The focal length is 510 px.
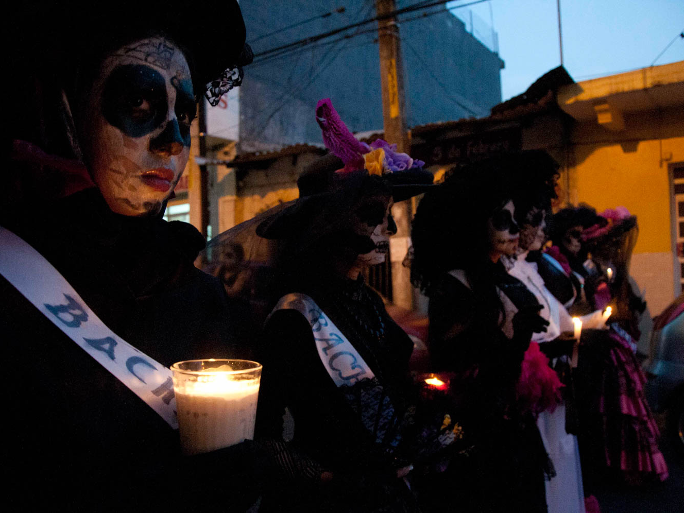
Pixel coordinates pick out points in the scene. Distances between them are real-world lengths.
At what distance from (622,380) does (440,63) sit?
64.3ft

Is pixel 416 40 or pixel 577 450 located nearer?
pixel 577 450

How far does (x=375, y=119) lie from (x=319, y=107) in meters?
19.5

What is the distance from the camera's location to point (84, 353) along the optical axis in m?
1.09

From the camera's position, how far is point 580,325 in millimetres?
3018

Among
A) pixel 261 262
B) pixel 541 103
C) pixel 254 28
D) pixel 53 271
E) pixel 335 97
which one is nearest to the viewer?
pixel 53 271

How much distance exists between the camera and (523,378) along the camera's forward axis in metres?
2.47

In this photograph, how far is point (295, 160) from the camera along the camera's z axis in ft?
43.5

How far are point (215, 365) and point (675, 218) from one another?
10433 millimetres

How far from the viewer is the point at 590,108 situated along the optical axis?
933 centimetres

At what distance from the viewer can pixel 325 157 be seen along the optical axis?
227 centimetres

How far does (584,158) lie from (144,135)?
1024cm

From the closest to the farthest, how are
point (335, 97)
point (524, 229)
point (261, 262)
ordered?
point (261, 262) < point (524, 229) < point (335, 97)

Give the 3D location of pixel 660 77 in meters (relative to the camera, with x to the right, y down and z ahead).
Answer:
(5.22, -2.95, 8.47)

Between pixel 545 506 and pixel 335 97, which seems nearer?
pixel 545 506

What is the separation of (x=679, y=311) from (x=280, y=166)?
396 inches

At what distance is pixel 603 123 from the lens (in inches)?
371

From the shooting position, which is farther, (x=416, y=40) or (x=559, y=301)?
(x=416, y=40)

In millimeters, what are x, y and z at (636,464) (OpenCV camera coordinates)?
(2479, 1752, 4345)

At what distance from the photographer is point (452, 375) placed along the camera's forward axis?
8.20 ft

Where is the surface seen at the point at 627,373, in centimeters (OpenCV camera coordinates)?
(243, 99, 439)

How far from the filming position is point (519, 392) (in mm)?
2446

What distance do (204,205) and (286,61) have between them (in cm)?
725
